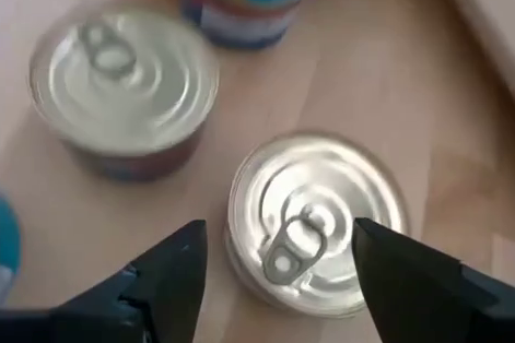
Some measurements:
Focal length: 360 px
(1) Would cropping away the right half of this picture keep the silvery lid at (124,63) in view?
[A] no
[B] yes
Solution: B
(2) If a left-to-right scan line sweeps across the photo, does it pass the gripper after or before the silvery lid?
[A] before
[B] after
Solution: B
